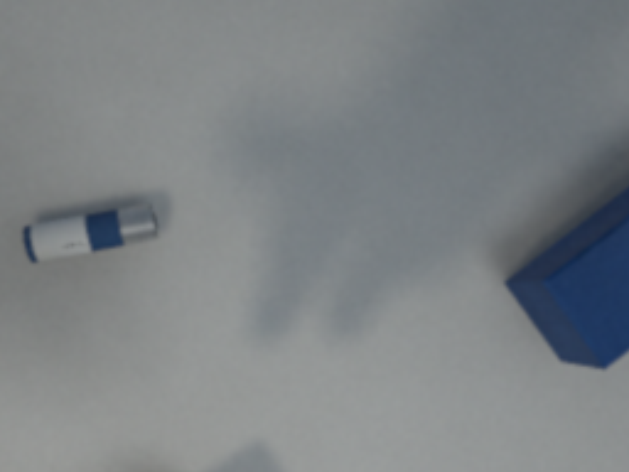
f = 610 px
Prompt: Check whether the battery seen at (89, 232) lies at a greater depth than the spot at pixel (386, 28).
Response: No.

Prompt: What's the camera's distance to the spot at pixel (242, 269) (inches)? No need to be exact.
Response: 10 in.

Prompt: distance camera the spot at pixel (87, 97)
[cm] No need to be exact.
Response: 24 cm.

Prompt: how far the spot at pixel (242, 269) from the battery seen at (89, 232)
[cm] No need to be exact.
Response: 6 cm.

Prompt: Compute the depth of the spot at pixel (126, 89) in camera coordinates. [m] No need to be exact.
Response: 0.24 m.

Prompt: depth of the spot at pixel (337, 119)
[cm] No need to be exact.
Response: 26 cm.

